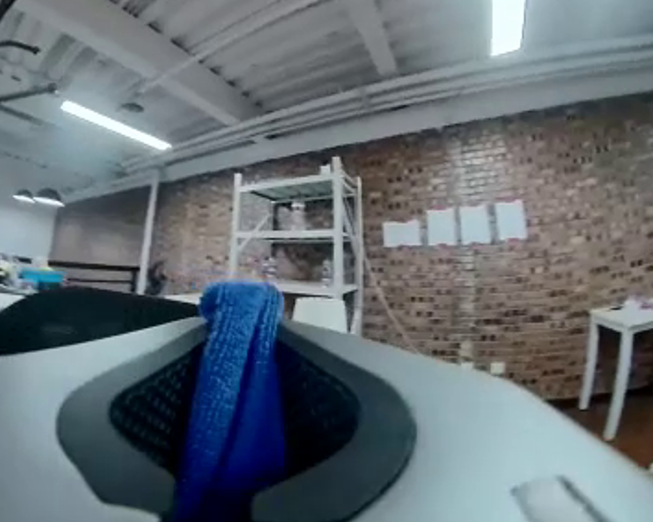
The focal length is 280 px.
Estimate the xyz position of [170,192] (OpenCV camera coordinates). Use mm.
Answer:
(-2394, -987, 3797)

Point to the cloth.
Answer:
(229, 432)

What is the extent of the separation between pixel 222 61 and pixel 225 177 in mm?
1625

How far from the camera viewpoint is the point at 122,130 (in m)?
2.02

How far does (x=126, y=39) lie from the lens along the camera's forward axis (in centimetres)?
125.8

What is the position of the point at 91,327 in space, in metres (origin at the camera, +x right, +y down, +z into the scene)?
(-0.192, 0.071, 0.191)

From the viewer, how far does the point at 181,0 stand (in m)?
1.25

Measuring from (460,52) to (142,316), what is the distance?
3.03 m

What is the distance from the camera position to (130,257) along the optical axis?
12.665 feet

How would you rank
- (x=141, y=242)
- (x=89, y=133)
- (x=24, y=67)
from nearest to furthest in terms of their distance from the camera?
(x=24, y=67), (x=89, y=133), (x=141, y=242)

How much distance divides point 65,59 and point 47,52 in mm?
211

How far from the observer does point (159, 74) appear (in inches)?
64.96

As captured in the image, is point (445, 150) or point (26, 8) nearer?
point (26, 8)

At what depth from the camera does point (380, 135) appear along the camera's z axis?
264.2cm

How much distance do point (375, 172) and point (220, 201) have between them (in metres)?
2.01

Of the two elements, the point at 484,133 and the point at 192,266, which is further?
the point at 192,266

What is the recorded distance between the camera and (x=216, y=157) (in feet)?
11.31

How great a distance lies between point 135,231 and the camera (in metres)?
3.87
